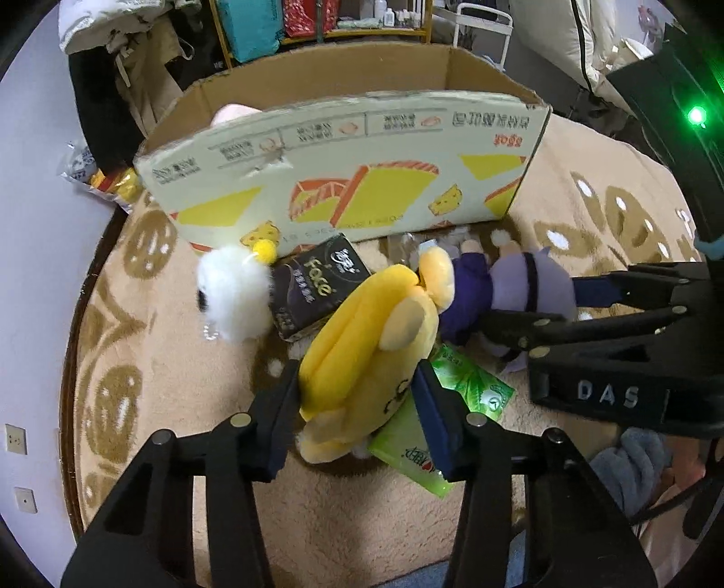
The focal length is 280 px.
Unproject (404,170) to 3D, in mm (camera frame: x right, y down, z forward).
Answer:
(27, -70, 146)

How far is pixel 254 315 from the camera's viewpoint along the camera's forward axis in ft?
0.493

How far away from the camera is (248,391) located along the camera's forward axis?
164 millimetres

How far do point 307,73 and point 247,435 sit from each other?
0.263 m

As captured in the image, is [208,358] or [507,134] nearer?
[507,134]

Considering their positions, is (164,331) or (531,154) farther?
(164,331)

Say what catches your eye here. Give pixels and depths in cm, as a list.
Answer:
- green plastic tissue packet [465, 378]: 13.9 cm
- yellow plush bear-like toy [371, 348]: 10.1 cm

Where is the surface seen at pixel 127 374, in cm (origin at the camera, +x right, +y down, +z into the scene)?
(-20.4, 7.1, 17.7)

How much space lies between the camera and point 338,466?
143 mm

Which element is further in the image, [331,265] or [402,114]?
[331,265]

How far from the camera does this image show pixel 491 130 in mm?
126

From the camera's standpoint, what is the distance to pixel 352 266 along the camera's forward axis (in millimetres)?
165

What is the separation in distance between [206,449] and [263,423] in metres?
0.021

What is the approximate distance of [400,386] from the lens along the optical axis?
0.362ft

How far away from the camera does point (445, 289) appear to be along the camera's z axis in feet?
0.381

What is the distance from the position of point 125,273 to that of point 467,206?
33.4 centimetres

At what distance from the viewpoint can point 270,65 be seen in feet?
0.557

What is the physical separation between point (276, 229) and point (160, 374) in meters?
0.145
